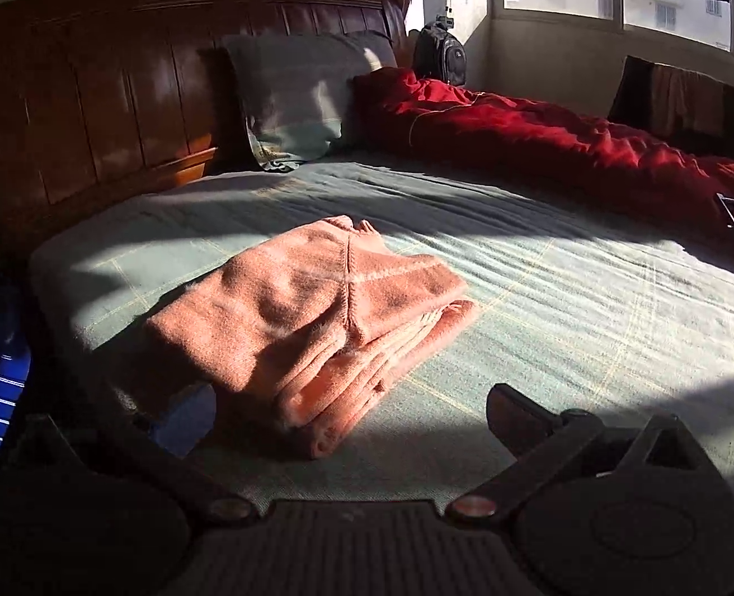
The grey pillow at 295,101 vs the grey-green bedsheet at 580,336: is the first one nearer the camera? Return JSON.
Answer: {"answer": false}
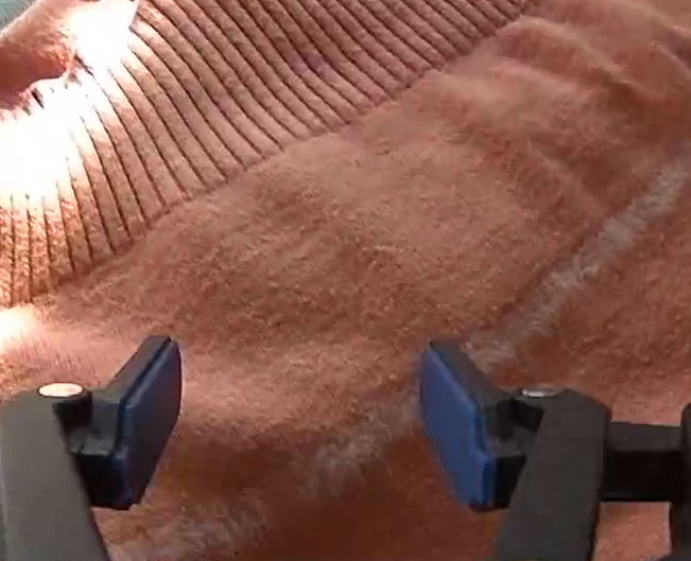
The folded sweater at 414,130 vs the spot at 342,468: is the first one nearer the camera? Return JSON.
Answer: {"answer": false}
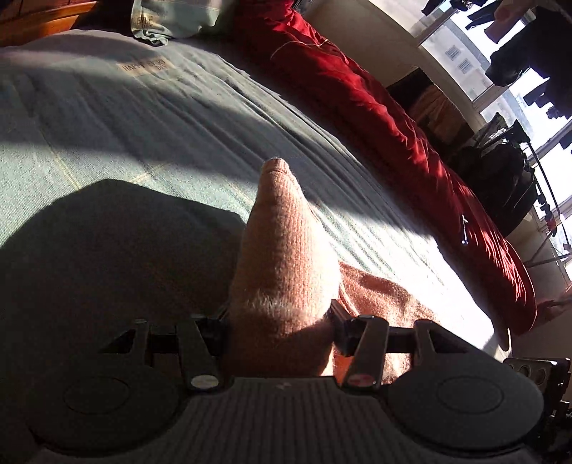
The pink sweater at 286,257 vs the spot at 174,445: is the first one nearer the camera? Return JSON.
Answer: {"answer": false}
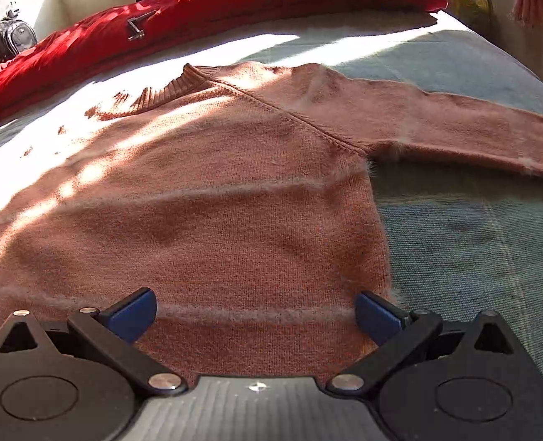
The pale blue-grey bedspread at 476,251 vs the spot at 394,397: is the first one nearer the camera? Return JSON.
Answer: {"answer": false}
